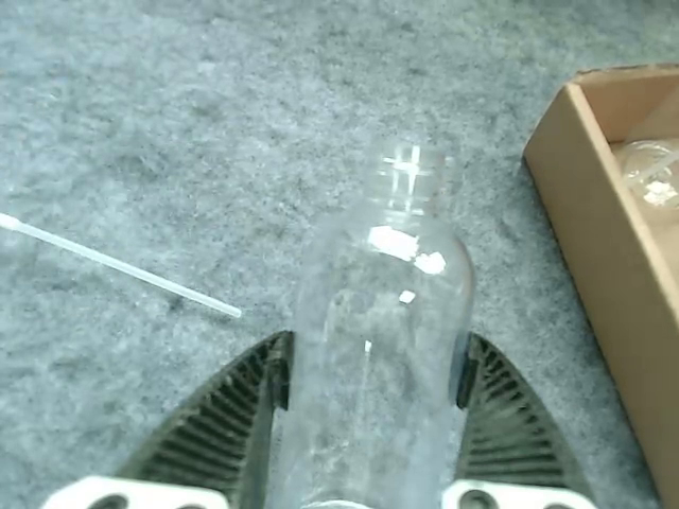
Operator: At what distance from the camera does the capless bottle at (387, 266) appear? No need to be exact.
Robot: About 13 cm
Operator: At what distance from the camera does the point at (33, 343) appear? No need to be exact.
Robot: About 16 cm
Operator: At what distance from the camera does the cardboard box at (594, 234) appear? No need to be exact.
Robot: About 16 cm
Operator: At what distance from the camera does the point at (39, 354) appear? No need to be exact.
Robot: About 16 cm
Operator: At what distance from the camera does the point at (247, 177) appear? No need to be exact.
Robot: About 19 cm
